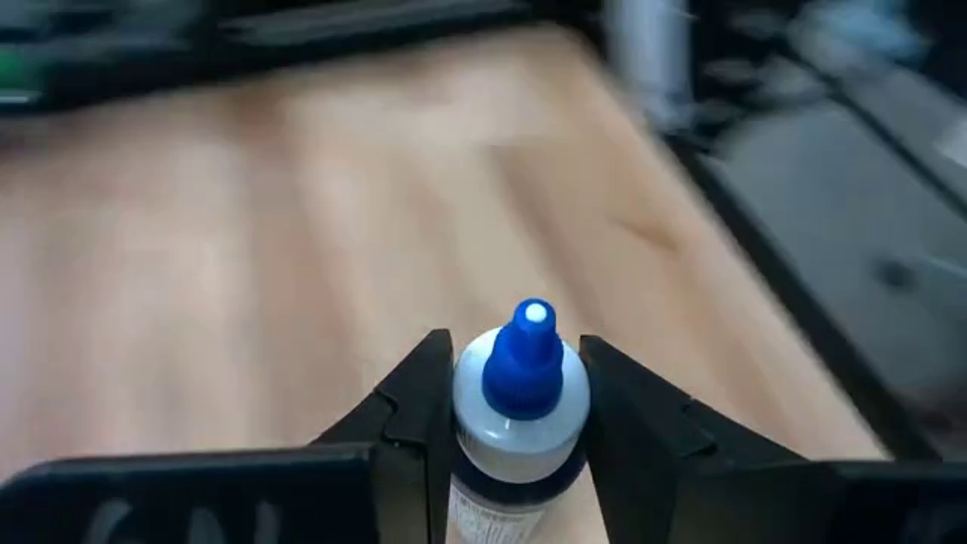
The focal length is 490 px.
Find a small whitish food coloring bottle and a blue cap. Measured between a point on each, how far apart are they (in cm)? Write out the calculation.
Small whitish food coloring bottle: at (519, 408), depth ≈ 8.5 cm
Blue cap: at (526, 360), depth ≈ 7.9 cm
Offset in the image plane ≈ 0.9 cm
Depth offset = 8.5 − 7.9 = 0.6 cm
Total distance = √(offset in the image plane² + depth offset²) = √(0.9² + 0.6²) = 1.1 cm
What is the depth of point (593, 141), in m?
0.271
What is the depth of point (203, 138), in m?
0.251
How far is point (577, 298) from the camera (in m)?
0.220
